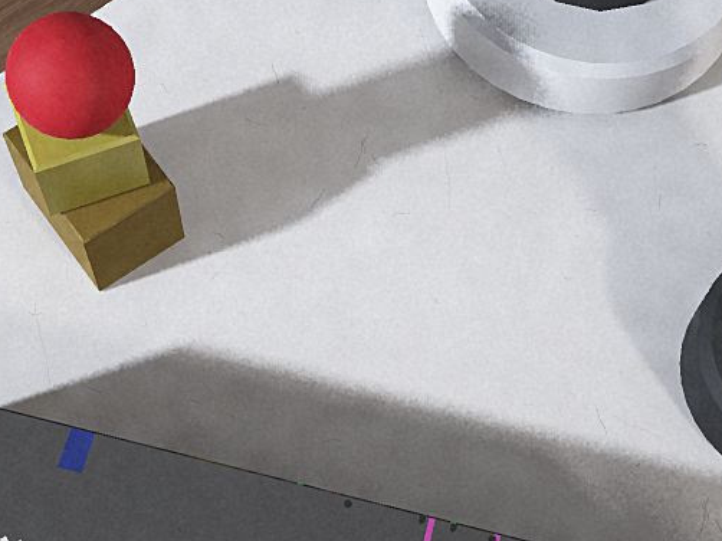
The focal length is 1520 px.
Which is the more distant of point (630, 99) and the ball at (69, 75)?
point (630, 99)
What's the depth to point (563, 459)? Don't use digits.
fifty-three centimetres
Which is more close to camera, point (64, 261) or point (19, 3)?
point (64, 261)
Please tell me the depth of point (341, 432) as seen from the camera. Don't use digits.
fifty-four centimetres
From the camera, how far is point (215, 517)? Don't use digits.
forty-seven centimetres
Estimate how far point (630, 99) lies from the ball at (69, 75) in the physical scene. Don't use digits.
twenty-three centimetres
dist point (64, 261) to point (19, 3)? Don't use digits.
ninety-six centimetres
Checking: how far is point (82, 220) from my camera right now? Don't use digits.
fifty-two centimetres
